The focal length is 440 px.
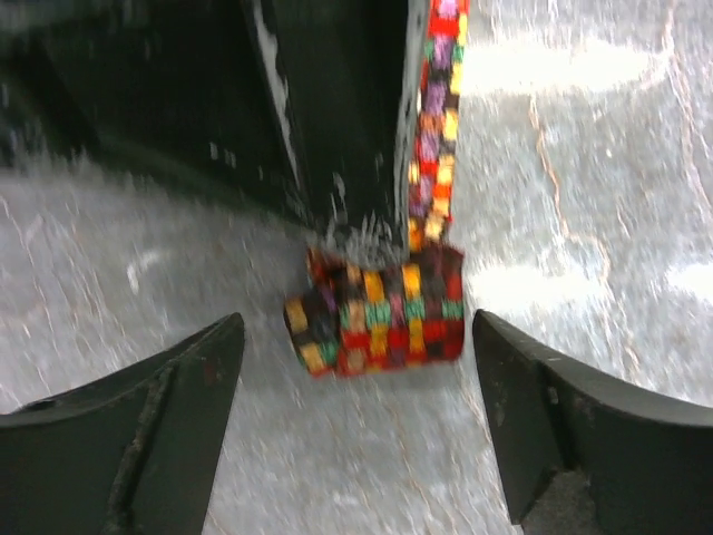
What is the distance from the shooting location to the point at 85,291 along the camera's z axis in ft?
0.528

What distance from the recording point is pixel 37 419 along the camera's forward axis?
6.5 centimetres

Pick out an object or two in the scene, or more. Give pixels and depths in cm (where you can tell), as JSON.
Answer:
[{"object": "tie", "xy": [377, 318]}, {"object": "grey table", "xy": [591, 223], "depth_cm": 15.4}]

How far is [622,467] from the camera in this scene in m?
0.065

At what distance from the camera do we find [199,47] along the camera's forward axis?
7.0 centimetres

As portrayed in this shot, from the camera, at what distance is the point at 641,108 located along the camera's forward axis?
145mm

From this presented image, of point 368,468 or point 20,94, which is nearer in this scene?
point 20,94

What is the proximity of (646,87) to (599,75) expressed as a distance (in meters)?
0.016

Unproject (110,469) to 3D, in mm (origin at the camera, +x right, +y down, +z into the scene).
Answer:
(-42, 33, 71)

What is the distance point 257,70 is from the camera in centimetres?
7.3

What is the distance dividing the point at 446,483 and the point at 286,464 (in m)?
0.066

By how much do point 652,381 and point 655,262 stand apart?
0.158 feet

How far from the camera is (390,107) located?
82mm

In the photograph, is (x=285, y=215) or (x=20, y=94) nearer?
(x=20, y=94)

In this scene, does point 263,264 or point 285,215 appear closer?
point 285,215

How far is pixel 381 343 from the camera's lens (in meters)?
0.128

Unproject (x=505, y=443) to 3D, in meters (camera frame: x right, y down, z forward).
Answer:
(0.039, 0.047, 0.118)

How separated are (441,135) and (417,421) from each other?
10.9cm
